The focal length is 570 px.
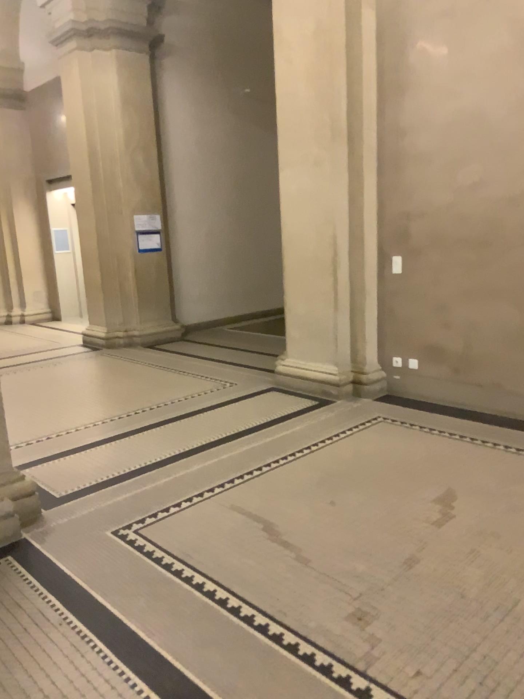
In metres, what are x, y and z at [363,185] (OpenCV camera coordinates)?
(0.86, -1.32, 4.85)

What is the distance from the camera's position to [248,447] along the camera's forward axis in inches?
158

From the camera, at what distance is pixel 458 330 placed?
15.3 ft

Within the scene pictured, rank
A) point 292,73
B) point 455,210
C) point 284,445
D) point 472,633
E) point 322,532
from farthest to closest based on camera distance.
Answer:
1. point 292,73
2. point 455,210
3. point 284,445
4. point 322,532
5. point 472,633

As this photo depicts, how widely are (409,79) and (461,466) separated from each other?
10.0 feet

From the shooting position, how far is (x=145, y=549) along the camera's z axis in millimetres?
2785

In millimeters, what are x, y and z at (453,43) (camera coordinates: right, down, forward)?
(1437, -2227, 4293)

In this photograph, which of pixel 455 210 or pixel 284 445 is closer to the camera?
pixel 284 445

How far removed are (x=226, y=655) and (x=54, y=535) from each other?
51.7 inches

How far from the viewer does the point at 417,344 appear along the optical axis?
498cm

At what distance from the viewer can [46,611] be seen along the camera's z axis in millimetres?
2348

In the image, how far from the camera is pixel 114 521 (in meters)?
3.07

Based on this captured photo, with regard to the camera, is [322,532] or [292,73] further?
[292,73]

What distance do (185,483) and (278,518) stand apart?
2.42 feet

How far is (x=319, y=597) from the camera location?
236 cm

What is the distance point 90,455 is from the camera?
3988mm

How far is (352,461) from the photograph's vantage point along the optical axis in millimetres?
3701

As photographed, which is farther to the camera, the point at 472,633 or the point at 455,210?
the point at 455,210

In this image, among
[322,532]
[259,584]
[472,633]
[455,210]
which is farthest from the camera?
[455,210]

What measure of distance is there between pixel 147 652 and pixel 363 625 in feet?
2.65

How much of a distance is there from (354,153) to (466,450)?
2604 millimetres

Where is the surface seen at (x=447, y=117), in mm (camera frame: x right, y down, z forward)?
(1434, -1722, 4410)

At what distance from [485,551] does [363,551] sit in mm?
561
